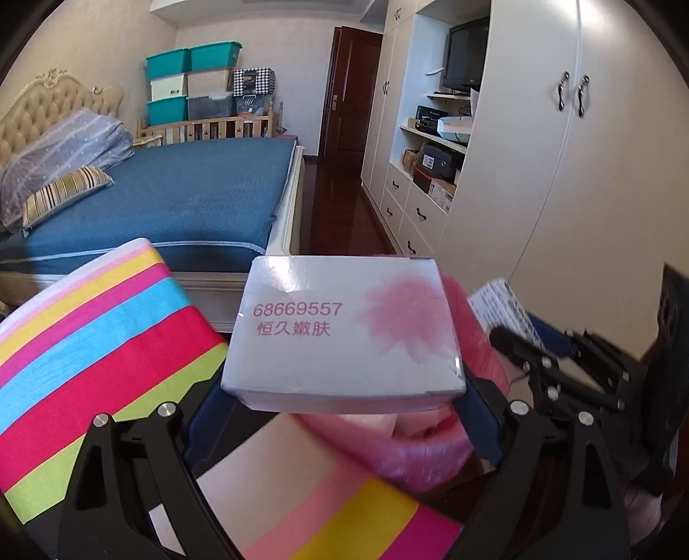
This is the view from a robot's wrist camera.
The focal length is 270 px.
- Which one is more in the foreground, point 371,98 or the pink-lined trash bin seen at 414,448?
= pink-lined trash bin seen at 414,448
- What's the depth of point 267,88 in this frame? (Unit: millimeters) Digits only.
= 2229
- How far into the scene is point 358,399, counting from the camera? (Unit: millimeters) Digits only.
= 82
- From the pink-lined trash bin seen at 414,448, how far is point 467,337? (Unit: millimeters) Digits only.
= 167
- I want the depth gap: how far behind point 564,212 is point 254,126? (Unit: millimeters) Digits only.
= 1986
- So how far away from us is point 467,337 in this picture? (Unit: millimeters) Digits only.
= 272
